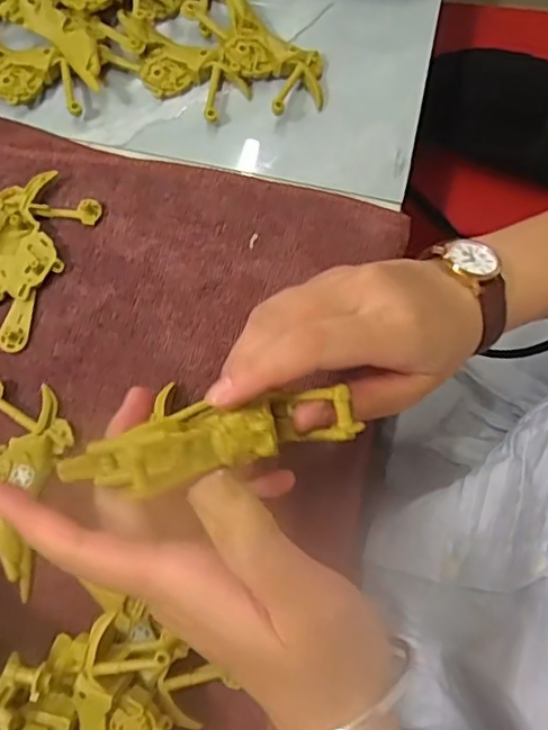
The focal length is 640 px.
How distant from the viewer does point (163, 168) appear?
0.375m

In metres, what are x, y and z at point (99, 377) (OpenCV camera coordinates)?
(-0.096, 0.007, 0.342)

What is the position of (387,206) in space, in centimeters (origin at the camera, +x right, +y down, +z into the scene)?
(6.6, -9.4, 38.1)

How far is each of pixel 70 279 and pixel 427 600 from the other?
268mm

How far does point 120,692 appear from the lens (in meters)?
0.270

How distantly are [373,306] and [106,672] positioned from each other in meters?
0.189

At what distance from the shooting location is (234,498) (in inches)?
7.38

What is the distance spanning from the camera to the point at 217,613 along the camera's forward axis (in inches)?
7.68

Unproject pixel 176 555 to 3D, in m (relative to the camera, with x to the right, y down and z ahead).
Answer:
(-0.032, 0.061, 0.204)

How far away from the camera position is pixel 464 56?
67.9 centimetres

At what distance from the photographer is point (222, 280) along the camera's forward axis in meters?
0.357

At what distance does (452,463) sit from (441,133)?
1.367 feet

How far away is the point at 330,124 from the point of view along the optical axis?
0.390 meters

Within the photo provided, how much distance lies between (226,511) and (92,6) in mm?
335

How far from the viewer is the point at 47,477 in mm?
325

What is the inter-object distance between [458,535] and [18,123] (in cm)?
35.5

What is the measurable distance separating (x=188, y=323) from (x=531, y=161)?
48.5 centimetres

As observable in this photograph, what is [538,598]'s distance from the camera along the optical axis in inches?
10.56
